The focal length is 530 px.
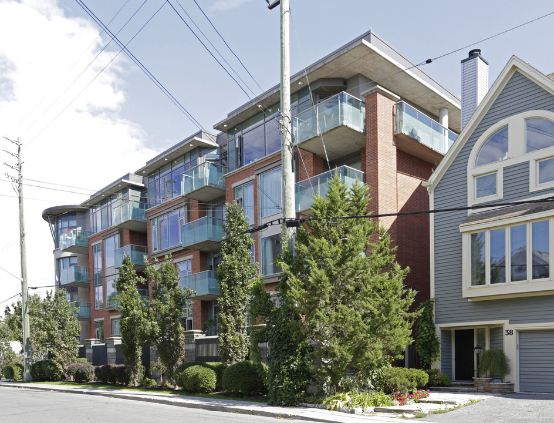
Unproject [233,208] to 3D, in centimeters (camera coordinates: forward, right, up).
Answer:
(2091, -169, 13)

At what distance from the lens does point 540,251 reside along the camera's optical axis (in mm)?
17188

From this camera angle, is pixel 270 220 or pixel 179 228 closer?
pixel 270 220

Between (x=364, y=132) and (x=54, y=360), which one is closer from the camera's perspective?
(x=364, y=132)

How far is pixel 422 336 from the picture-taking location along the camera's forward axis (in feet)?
65.5

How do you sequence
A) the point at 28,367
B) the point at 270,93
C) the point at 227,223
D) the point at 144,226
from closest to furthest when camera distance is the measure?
1. the point at 227,223
2. the point at 270,93
3. the point at 28,367
4. the point at 144,226

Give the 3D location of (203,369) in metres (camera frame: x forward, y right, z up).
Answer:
(19.92, -2.75, -5.89)

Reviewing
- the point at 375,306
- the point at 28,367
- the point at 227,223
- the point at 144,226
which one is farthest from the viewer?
the point at 144,226

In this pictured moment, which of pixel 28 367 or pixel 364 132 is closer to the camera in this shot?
pixel 364 132

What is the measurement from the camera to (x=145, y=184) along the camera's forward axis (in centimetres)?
4066

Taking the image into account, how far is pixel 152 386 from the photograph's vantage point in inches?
941

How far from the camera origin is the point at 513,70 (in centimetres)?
1895

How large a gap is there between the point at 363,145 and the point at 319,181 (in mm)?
2797

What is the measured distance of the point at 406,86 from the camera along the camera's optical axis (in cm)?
2492

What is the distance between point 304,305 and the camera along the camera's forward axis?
50.1ft

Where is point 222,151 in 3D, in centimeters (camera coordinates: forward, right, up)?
(3198, -329, 361)

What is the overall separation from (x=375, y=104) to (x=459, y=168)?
459 cm

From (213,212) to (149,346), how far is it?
31.7 ft

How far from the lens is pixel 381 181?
2234 cm

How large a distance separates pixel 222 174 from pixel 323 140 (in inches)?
375

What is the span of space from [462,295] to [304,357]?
6.85 m

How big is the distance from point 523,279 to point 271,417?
9.62m

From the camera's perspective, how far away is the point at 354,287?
51.0ft
